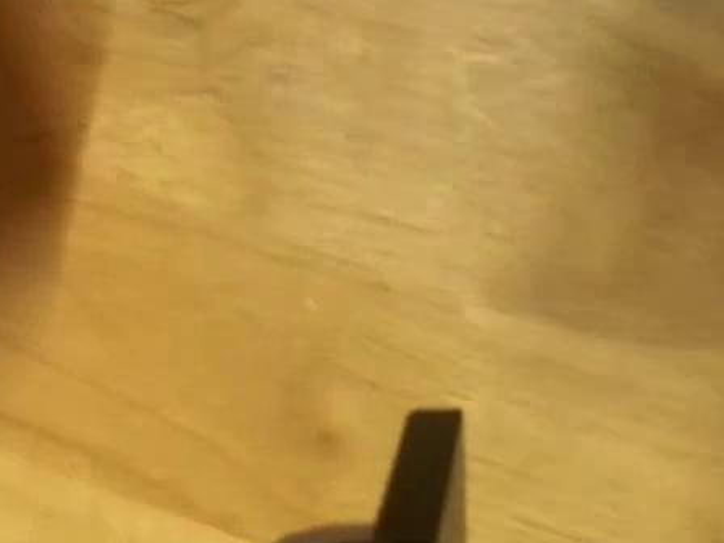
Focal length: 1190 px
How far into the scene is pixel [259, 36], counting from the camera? 23.1 centimeters
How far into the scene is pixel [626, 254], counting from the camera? 22.3 centimeters
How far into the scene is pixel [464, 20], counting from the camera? 21.7 centimeters
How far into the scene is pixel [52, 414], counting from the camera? 28.2 centimeters
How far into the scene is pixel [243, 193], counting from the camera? 24.5 centimeters
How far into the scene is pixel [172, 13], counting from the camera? 23.5 centimeters
